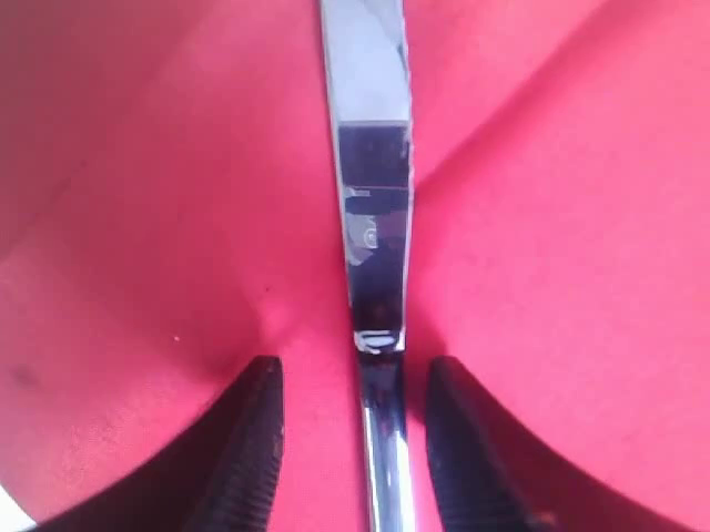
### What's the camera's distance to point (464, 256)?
I'd estimate 112 millimeters.

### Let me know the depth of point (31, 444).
Maybe 134 millimeters.

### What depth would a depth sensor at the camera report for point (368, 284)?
114 millimeters, roughly.

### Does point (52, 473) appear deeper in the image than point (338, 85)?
Yes

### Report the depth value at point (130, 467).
The camera is 132 millimeters from point (130, 467).

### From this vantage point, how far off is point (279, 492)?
Its depth is about 129 millimeters.

